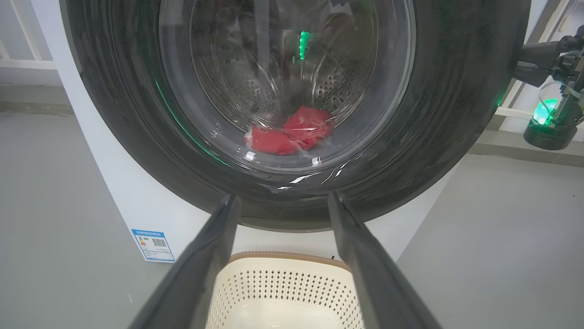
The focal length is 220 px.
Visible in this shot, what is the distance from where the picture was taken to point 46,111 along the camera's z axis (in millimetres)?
1067

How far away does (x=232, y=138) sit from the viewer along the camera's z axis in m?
0.364

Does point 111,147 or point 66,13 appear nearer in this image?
point 66,13

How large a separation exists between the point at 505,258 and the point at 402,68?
0.731m

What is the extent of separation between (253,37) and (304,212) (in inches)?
10.44

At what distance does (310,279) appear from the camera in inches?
17.85

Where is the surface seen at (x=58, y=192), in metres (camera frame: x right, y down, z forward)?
(-0.763, 0.052, 0.697)

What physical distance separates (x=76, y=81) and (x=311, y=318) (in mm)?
565

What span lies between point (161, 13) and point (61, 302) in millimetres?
595

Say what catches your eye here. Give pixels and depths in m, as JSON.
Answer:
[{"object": "ajar washing machine door", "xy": [137, 137], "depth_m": 0.294}]

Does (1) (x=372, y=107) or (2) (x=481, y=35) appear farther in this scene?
(1) (x=372, y=107)

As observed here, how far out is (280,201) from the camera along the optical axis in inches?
14.03

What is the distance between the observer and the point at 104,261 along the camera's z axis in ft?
1.728

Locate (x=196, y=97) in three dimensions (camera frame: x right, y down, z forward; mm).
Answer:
(-140, -117, 327)

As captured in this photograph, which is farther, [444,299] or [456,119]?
[444,299]

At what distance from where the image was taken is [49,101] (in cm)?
105.0

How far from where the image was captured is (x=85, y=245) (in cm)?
55.4

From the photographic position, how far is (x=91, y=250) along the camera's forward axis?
54.5 centimetres
